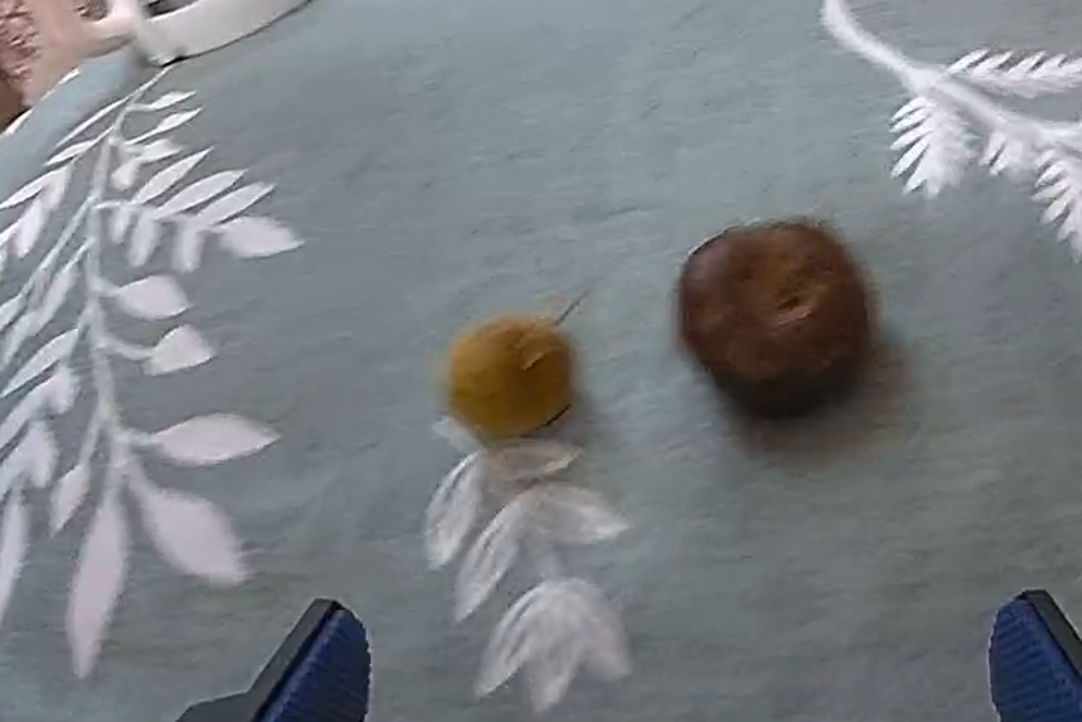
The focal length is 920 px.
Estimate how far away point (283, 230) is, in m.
0.274
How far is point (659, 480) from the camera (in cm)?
18.0
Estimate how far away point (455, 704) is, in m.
0.154
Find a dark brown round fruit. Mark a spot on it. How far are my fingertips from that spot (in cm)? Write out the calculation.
Where the fingertips would meet: pixel (688, 610), depth ~ 12.9 cm
Dark brown round fruit: pixel (774, 299), depth ~ 17.8 cm
Forward = object depth - fingertip depth = 17.8 - 12.9 = 4.9 cm
Right of the fingertips ~ 1.7 cm
Down from the fingertips ~ -4.7 cm
Straight-line distance = sqrt(forward**2 + right**2 + down**2) = sqrt(4.9**2 + 1.7**2 + (-4.7)**2) = 7.0 cm
